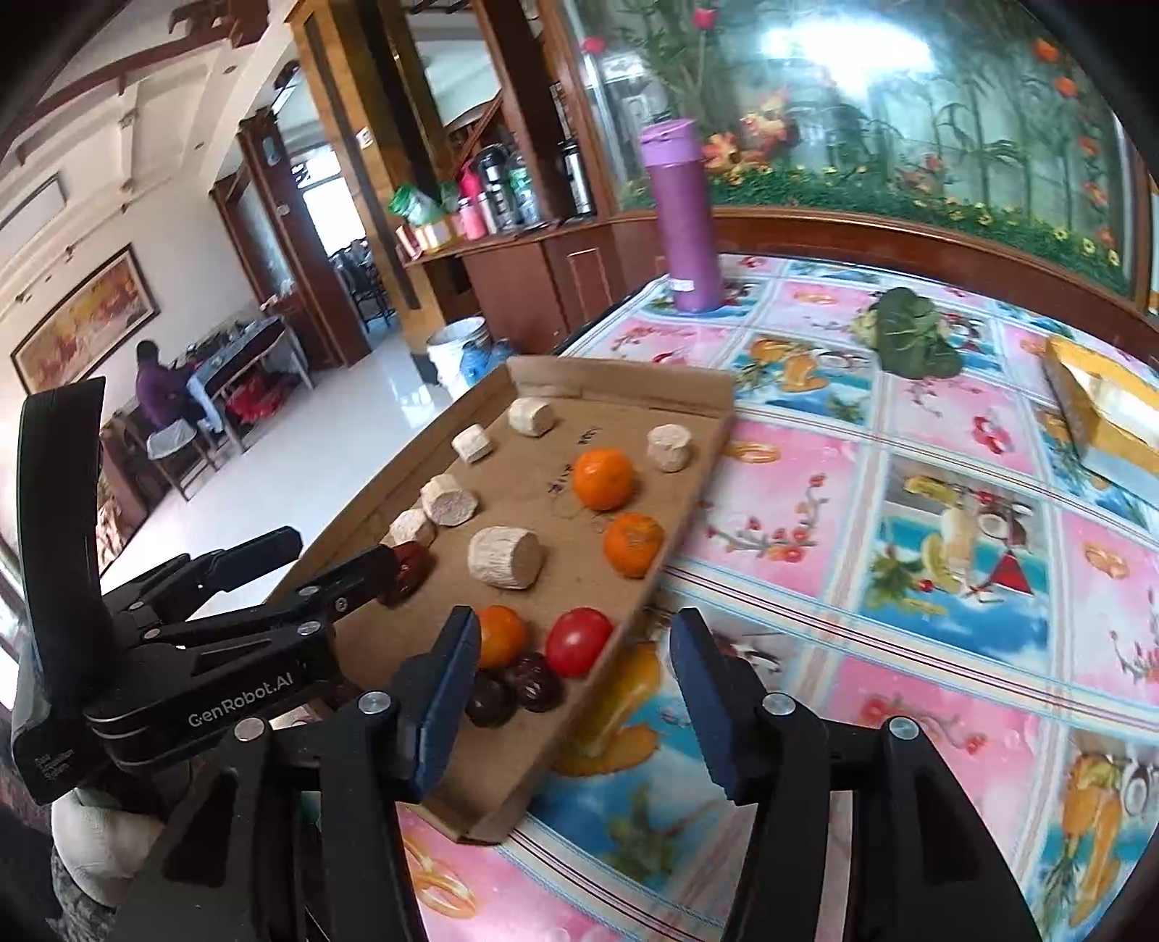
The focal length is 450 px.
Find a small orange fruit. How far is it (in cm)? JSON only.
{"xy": [502, 635], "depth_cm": 18.8}
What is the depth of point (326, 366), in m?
3.41
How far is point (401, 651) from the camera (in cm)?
22.2
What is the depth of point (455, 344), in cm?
175.4
